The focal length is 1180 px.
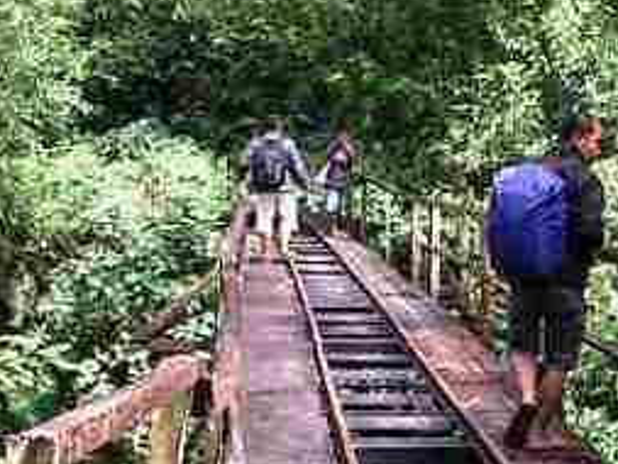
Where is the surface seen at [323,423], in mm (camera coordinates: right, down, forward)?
(83, 1080, 6692)

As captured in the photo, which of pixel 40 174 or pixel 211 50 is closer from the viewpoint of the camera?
pixel 40 174

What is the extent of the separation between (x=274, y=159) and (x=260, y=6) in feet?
35.3

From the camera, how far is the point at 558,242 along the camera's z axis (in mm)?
5870

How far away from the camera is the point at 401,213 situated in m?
20.3

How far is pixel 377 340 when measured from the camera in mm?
9871

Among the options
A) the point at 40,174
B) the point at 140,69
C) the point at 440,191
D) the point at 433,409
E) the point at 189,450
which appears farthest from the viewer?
the point at 140,69

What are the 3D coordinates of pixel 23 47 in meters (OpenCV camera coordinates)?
(-3.34, -2.18, 14.76)

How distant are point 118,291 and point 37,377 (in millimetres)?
2314

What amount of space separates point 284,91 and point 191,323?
56.2 feet

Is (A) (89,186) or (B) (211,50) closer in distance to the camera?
(A) (89,186)

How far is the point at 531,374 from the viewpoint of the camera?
6158 mm

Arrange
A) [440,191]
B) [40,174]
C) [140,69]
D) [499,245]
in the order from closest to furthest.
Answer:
[499,245] → [40,174] → [440,191] → [140,69]

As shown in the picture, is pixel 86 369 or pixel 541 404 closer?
pixel 541 404

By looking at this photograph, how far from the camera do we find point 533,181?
19.2ft

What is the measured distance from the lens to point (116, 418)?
2258 millimetres

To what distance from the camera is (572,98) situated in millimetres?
13898

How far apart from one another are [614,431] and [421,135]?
46.8ft

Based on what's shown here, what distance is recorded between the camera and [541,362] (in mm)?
6738

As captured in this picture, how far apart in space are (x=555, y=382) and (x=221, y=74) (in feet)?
79.5

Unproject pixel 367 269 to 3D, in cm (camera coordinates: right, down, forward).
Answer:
(73, 47, 1482)

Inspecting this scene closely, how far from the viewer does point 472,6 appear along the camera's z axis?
783 inches

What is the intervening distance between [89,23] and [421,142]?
9827mm
